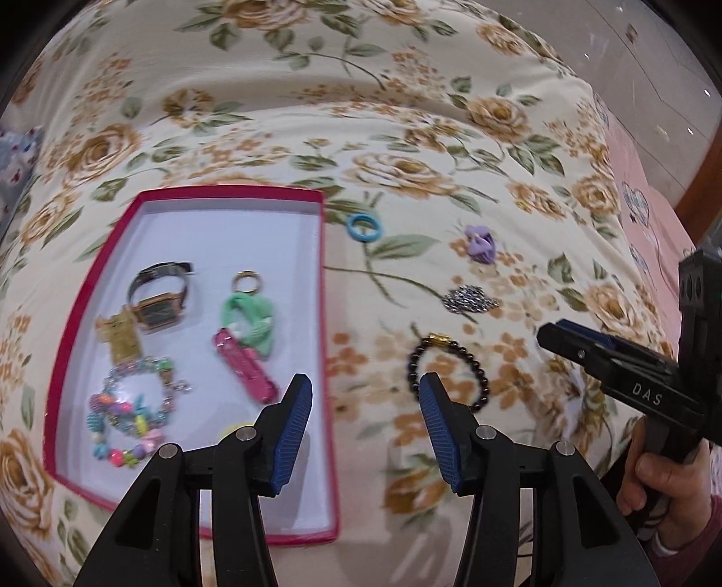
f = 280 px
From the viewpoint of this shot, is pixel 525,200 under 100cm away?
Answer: Yes
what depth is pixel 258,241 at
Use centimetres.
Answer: Roughly 25.3cm.
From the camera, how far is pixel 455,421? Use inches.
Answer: I'd say 3.3in.
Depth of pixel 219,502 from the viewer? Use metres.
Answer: That's 0.048m.
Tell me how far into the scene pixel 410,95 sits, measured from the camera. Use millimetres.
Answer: Roughly 475mm.
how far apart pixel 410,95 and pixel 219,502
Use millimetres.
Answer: Best guess: 681mm.
